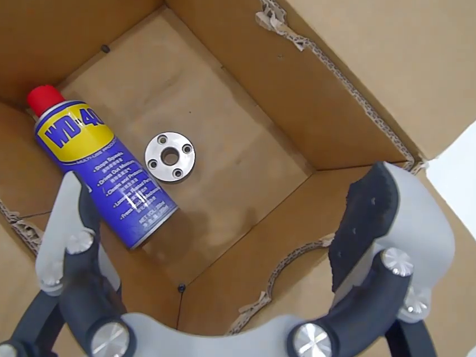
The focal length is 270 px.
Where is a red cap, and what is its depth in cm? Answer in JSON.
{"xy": [44, 96], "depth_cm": 27.6}
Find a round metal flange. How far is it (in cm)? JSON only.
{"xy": [168, 152], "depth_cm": 31.3}
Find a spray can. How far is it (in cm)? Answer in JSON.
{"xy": [129, 199], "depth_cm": 25.5}
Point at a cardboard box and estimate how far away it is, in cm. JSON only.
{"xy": [301, 24], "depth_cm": 18.3}
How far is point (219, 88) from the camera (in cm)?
33.3
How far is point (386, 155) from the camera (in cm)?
19.9
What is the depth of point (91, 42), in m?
0.301
